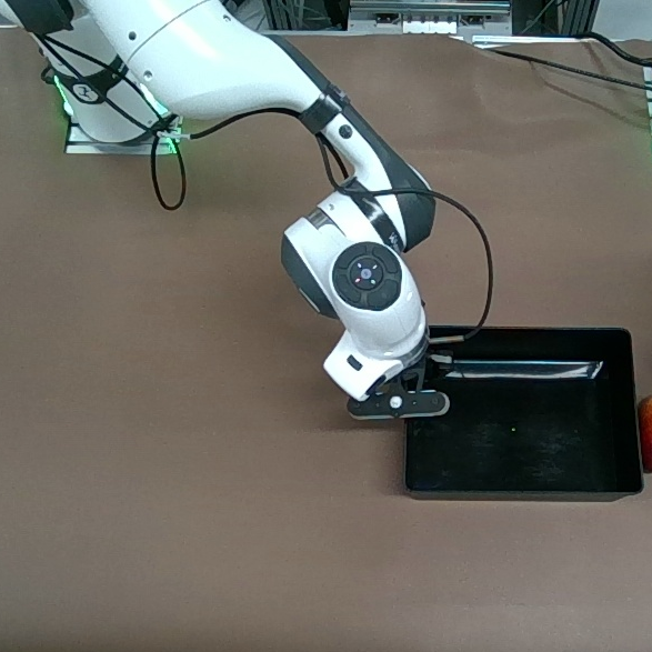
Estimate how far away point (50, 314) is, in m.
1.161
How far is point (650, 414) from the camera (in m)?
1.056
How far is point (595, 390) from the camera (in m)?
1.116
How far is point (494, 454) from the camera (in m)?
1.081
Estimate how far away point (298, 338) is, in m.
1.144
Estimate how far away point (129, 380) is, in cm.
112.3
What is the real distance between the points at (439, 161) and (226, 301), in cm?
43.1
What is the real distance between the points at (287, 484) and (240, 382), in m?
0.181
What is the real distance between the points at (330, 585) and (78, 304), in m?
0.609
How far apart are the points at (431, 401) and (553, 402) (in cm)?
30.7
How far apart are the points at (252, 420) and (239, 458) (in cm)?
6.1
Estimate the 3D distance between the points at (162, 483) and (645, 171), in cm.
94.1
